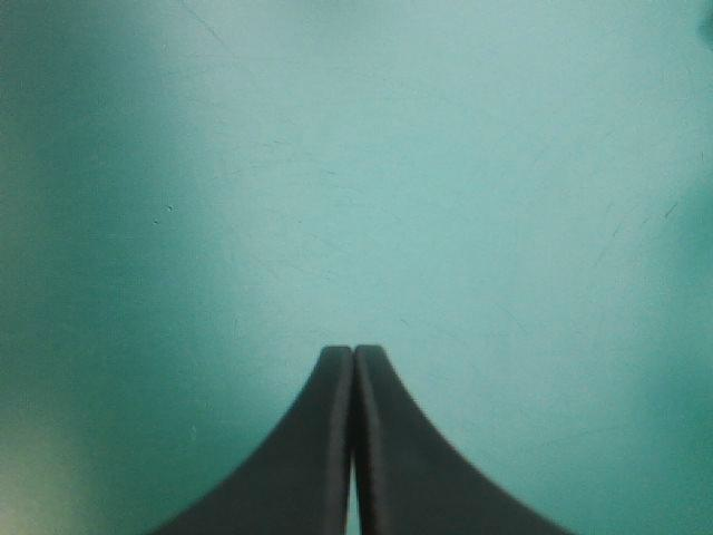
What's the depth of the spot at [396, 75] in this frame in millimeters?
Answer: ~431 mm
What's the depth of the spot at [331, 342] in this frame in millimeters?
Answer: ~355 mm
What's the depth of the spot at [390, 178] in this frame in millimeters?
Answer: ~401 mm
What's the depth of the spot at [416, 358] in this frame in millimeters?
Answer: ~359 mm
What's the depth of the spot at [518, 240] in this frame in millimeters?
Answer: ~399 mm
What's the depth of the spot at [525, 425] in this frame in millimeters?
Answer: ~356 mm
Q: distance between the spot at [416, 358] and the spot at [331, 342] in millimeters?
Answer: ~56 mm
